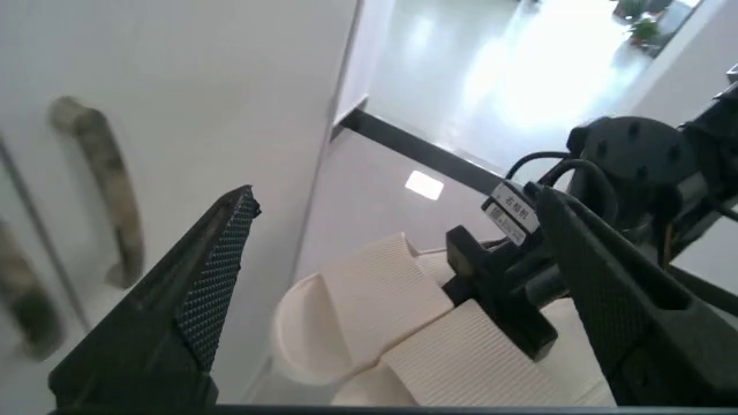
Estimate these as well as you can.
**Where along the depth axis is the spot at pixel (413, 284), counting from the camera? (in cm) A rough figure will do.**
27

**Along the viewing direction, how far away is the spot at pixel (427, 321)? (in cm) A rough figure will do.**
25

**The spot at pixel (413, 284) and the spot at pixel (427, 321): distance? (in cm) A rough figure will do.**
3

